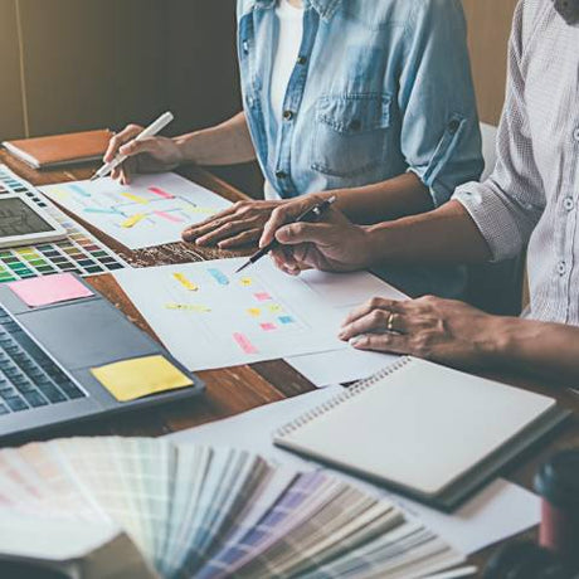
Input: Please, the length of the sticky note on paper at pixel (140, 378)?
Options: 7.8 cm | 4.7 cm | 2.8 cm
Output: 7.8 cm
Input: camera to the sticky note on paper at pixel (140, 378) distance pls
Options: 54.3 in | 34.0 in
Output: 54.3 in
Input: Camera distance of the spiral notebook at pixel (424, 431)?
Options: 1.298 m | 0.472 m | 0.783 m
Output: 1.298 m
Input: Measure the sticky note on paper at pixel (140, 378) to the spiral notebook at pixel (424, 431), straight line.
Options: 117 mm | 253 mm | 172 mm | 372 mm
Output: 253 mm
